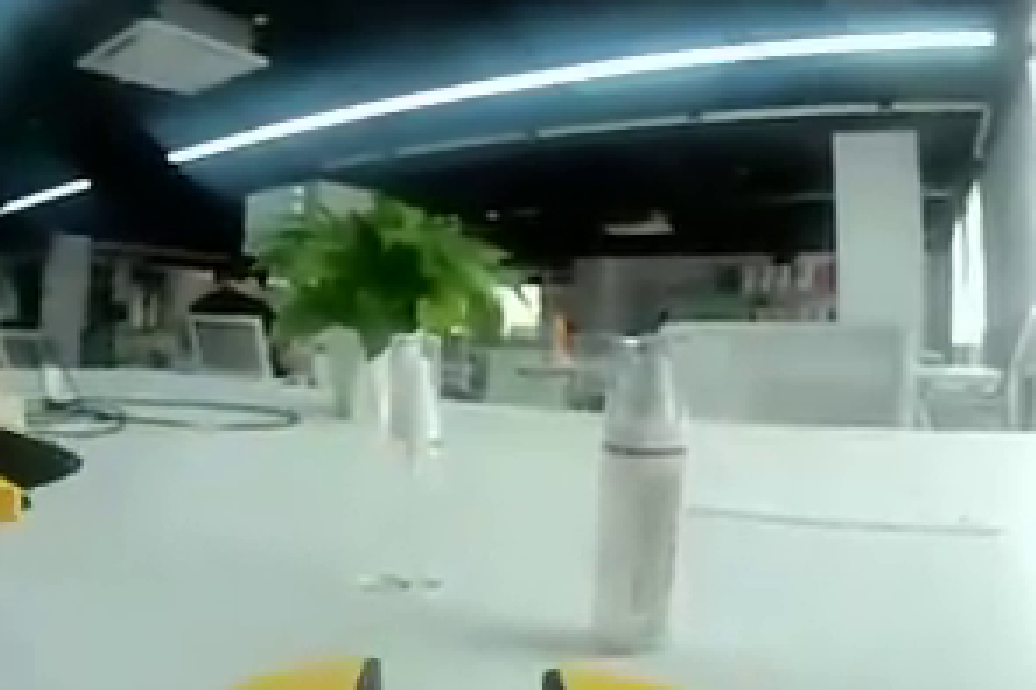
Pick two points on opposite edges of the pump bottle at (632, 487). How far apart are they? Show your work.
Physical size ≈ 3.3 cm
Endpoints: (601, 486), (685, 491)
Size in pixels = √((685 - 601)² + (491 - 486)²) = 84 px
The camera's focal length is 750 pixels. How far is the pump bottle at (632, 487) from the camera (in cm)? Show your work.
Depth = focal length × physical size / size in pixels = 750 × 3.3 / 84 = 29.5 cm
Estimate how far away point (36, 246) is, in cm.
483.4
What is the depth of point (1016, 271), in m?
3.475
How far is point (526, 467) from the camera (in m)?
0.687
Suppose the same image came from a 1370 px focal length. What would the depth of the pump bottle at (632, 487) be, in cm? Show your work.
Depth = focal length × physical size / size in pixels = 1370 × 3.3 / 84 = 53.8 cm
